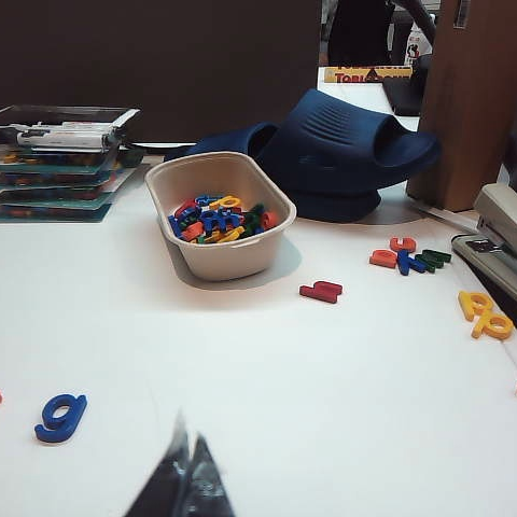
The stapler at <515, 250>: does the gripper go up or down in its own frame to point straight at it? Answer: down
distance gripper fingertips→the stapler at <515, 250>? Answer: about 39cm
